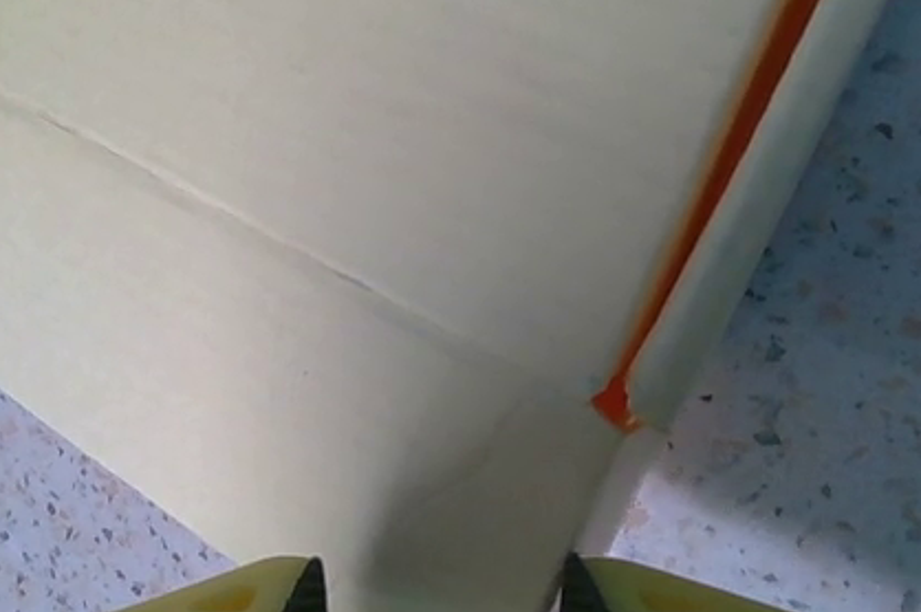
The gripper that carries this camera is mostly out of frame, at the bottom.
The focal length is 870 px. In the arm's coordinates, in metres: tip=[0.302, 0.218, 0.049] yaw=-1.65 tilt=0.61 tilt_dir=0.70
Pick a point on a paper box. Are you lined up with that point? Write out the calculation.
Paper box: pixel (331, 115)
Going straight down, the gripper lands at: (451, 593)
Gap right in the picture ≈ -0.014 m
Gap up in the picture ≈ 0.053 m
Picture right, in the arm's axes = (cos(yaw), sin(yaw)) = (cos(-1.65), sin(-1.65)) = (-0.079, -0.997)
Picture up, in the arm's axes = (-sin(yaw), cos(yaw)) = (0.997, -0.079)
Move = gap right * picture right + gap up * picture up = -0.014 * (-0.079, -0.997) + 0.053 * (0.997, -0.079) = (0.054, 0.010) m
New position = tip + move = (0.302, 0.218) + (0.054, 0.010) = (0.356, 0.228) m
Length of the move = sqrt(0.054^2 + 0.010^2) = 0.055 m
Lined up (within 0.02 m)? 0.055 >= 0.02, so no
